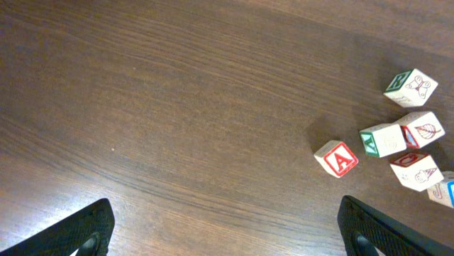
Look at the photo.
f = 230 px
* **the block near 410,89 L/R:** right
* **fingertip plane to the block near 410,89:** 17 cm
